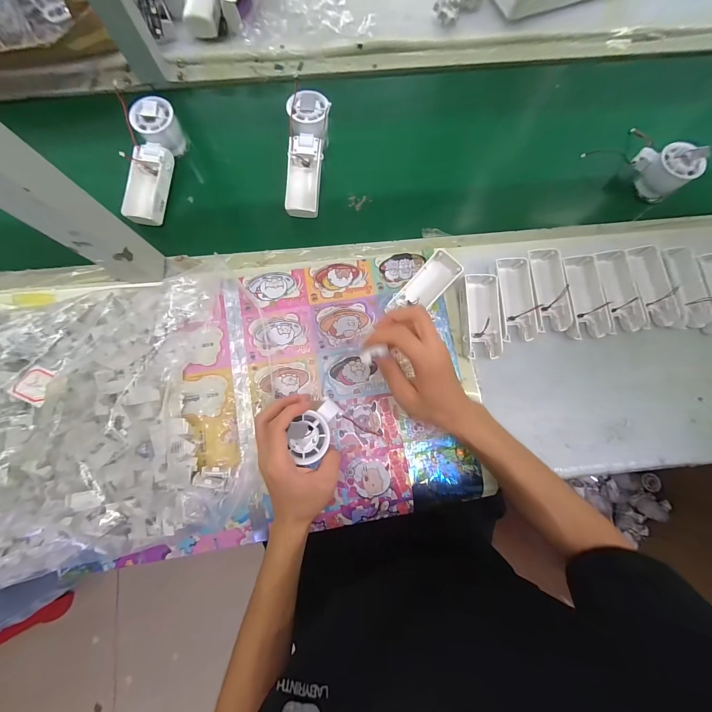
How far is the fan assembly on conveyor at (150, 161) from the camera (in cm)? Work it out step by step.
Edge pixels: (160, 96), (150, 226)
Real size ≈ 18.3 cm
Size in the image = √((160 − 150)² + (226 − 96)²) = 130 px
Focal length ≈ 300 px
Depth = focal length × real size ÷ size in the image = 300 × 18.3 ÷ 130 = 42.2 cm
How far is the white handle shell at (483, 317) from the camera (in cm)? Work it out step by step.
Edge pixels: (484, 274), (490, 359)
Real size ≈ 11.2 cm
Size in the image = √((490 − 484)² + (359 − 274)²) = 85 px
Depth = focal length × real size ÷ size in the image = 300 × 11.2 ÷ 85 = 39.5 cm
